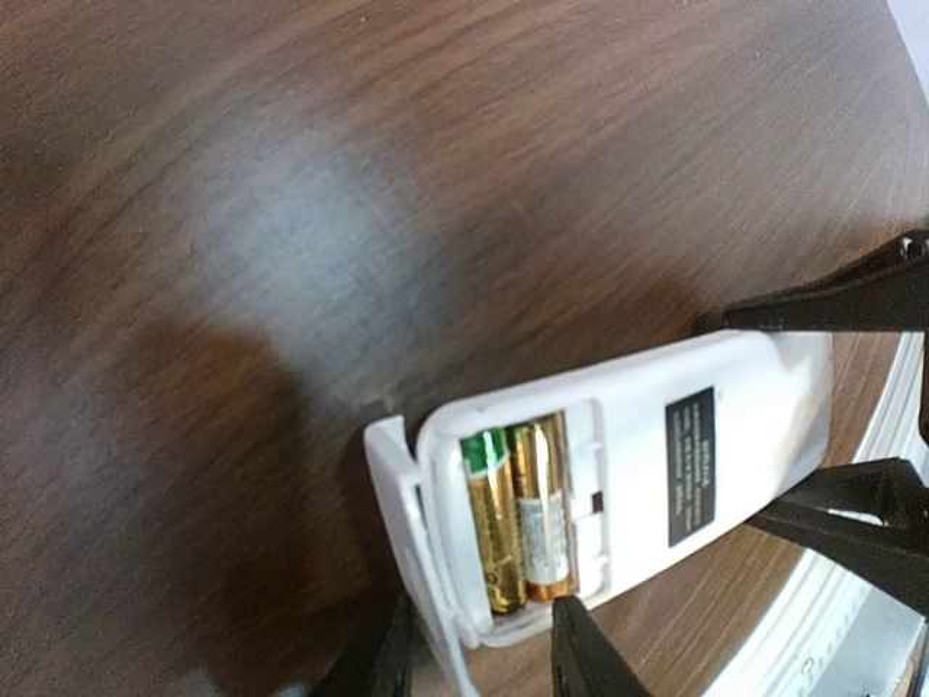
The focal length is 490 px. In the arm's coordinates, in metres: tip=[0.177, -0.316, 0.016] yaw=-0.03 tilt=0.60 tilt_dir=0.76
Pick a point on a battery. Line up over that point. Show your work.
Battery: pixel (488, 463)
Spot straight below the gripper: (481, 616)
Error right in the image: about -0.001 m
Error up in the image: about 0.034 m
Image right, in the arm's axes = (cos(yaw), sin(yaw)) = (cos(-0.03), sin(-0.03)) = (1.000, -0.030)
Image up, in the arm's axes = (-sin(yaw), cos(yaw)) = (0.030, 1.000)
Move = error right * image right + error up * image up = -0.001 * (1.000, -0.030) + 0.034 * (0.030, 1.000) = (0.000, 0.034) m
New position = tip + move = (0.177, -0.316) + (0.000, 0.034) = (0.177, -0.282) m
Distance to move = sqrt(0.000^2 + 0.034^2) = 0.034 m
Already lined up (within 0.02 m)? 0.034 >= 0.02, so no
